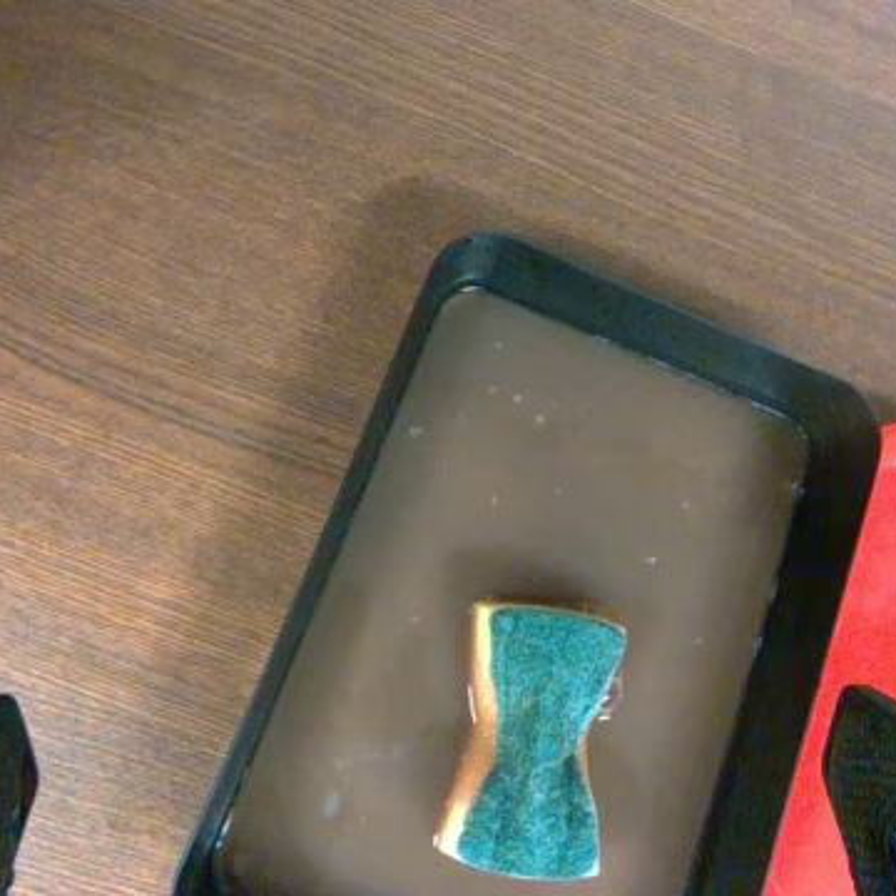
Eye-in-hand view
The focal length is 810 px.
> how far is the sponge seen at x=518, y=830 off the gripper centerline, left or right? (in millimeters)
right by 29 millimeters
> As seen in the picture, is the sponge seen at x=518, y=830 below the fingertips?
yes
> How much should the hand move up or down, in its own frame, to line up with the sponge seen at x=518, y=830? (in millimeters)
down by 167 millimeters
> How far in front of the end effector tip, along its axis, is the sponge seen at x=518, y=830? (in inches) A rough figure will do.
5 inches
